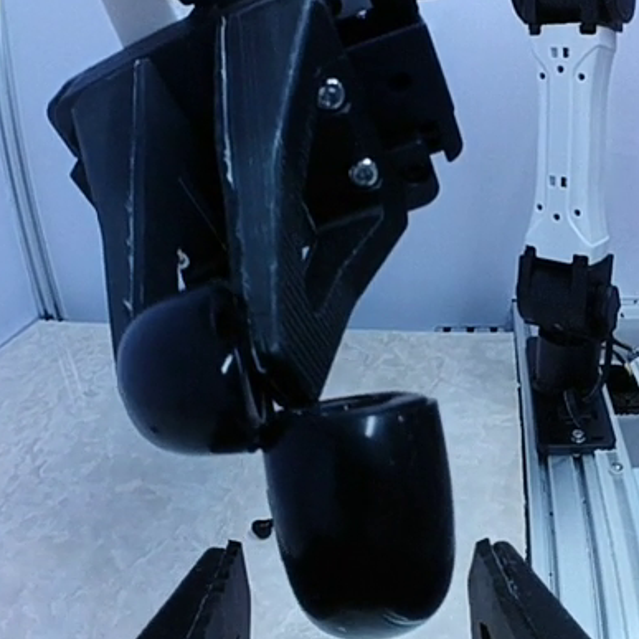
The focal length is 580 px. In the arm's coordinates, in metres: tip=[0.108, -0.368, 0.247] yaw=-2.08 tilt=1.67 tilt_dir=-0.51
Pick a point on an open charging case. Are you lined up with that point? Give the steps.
Open charging case: pixel (365, 529)
Where the gripper would land, going straight down: (357, 570)
Offset right in the image ≈ 0.004 m
Offset up in the image ≈ -0.015 m, ignoring height (the point only appears above the landing spot because of the viewpoint)
Image right, in the arm's axes = (cos(yaw), sin(yaw)) = (cos(-2.08), sin(-2.08)) = (-0.487, -0.873)
Image up, in the arm's axes = (-sin(yaw), cos(yaw)) = (0.873, -0.487)
Move = offset right × image right + offset up × image up = 0.004 × (-0.487, -0.873) + (-0.015) × (0.873, -0.487) = (-0.015, 0.004) m
Goal = tip + move = (0.108, -0.368) + (-0.015, 0.004) = (0.093, -0.364) m
Length of the move = √((-0.015)² + 0.004²) = 0.016 m
Lined up (within 0.02 m)? 0.016 < 0.02, so yes
